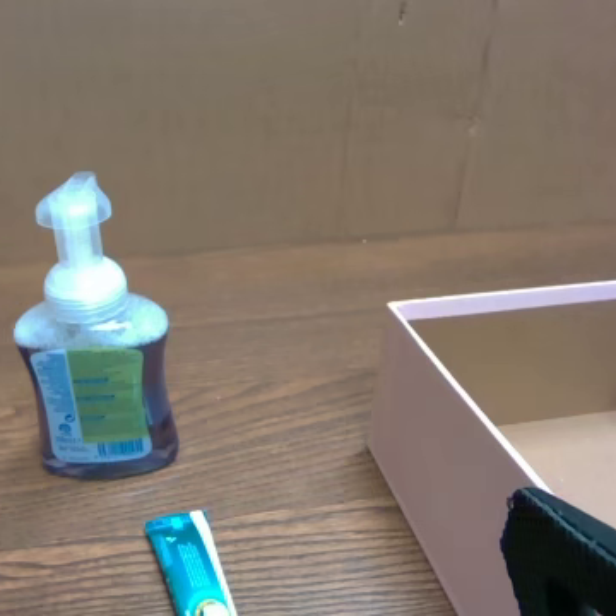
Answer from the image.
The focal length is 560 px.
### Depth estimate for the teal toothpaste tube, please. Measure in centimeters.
28.6cm

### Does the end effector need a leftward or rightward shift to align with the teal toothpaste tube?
Left

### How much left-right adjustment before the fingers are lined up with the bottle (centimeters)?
Left 7.3cm

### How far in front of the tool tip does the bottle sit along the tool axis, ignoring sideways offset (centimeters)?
17.5cm

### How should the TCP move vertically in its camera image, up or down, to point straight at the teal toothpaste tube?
Down

